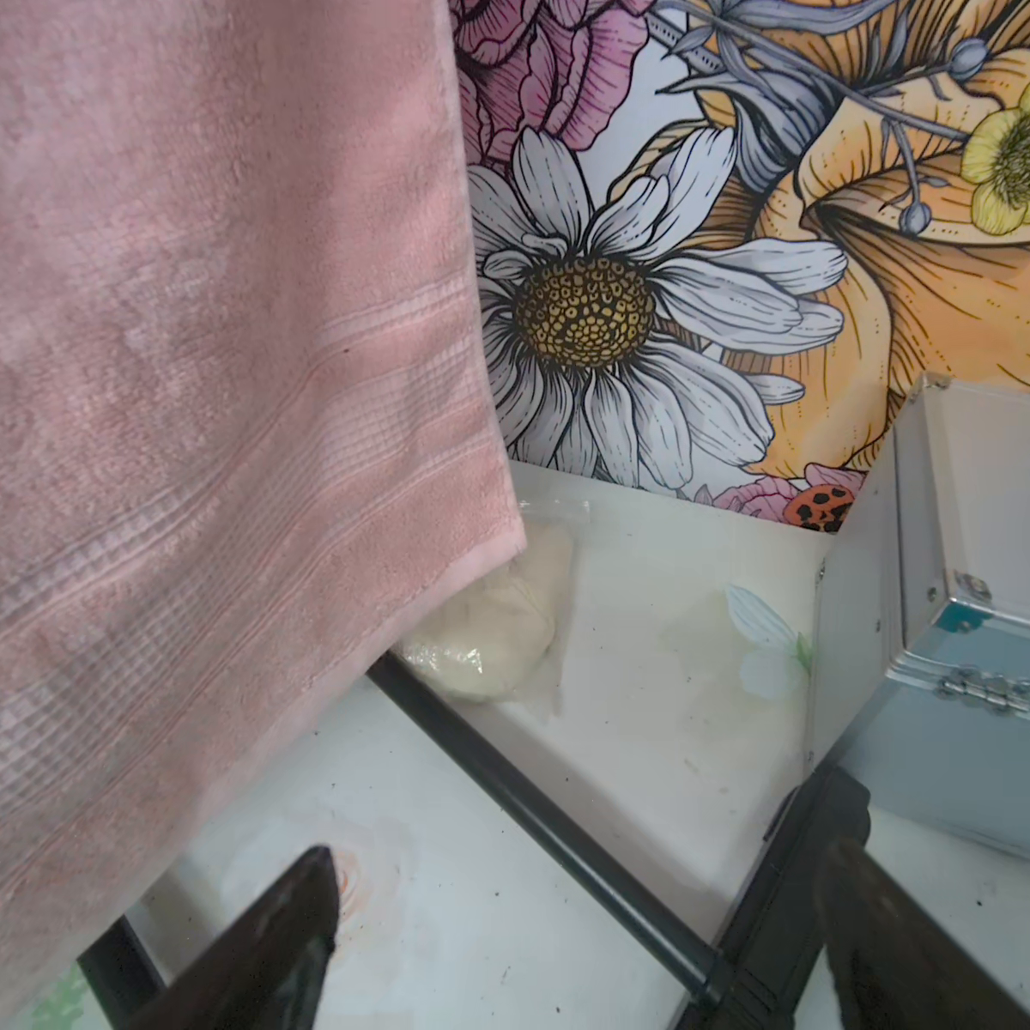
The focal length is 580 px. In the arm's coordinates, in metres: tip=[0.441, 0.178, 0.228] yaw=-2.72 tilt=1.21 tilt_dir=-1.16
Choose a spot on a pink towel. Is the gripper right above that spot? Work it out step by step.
Pink towel: pixel (137, 466)
Going straight down, the gripper lands at: (564, 1020)
Offset right in the picture ≈ -0.115 m
Offset up in the picture ≈ 0.086 m
Picture right, in the arm's axes = (cos(yaw), sin(yaw)) = (cos(-2.72), sin(-2.72)) = (-0.912, -0.409)
Picture up, in the arm's axes = (-sin(yaw), cos(yaw)) = (0.409, -0.912)
Move = offset right * picture right + offset up * picture up = -0.115 * (-0.912, -0.409) + 0.086 * (0.409, -0.912) = (0.140, -0.031) m
Target = tip + move = (0.441, 0.178) + (0.140, -0.031) = (0.581, 0.147) m
Distance to move = sqrt(0.140^2 + (-0.031)^2) = 0.143 m
Lined up (within 0.02 m)? 0.143 >= 0.02, so no
